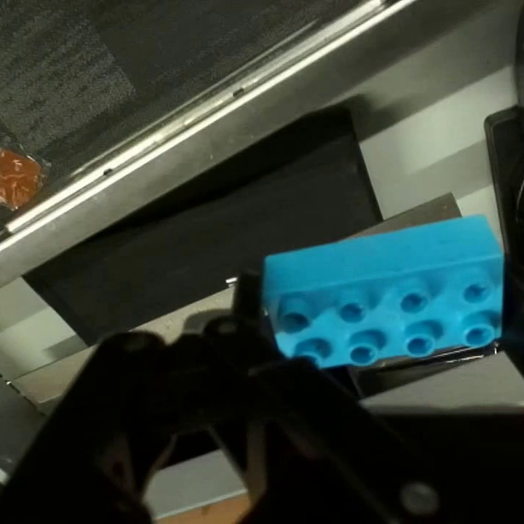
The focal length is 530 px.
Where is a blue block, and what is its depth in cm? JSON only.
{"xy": [385, 295], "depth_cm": 15.2}
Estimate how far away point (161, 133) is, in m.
0.253
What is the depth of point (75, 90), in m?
1.189
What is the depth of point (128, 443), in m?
0.089
